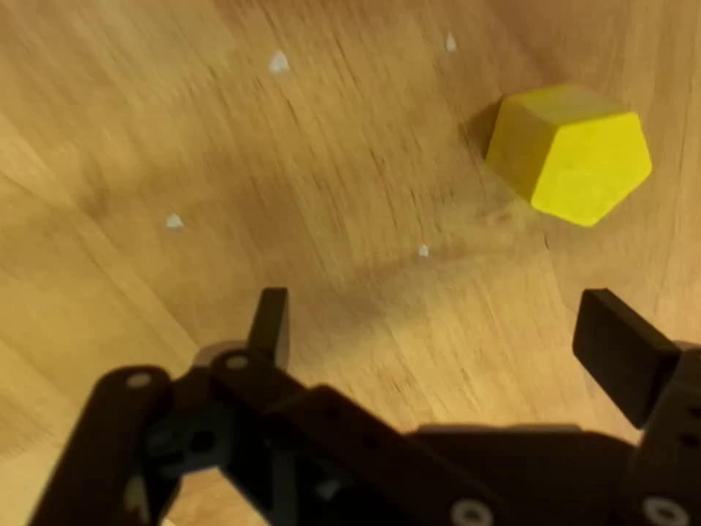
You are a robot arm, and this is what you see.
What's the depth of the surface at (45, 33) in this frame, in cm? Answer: 16.8
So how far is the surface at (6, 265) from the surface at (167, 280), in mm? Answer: 59
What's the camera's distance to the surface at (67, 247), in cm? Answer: 20.2
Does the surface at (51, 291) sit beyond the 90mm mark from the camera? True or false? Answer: true
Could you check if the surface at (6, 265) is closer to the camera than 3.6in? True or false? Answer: false
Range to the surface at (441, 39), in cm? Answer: 18.6
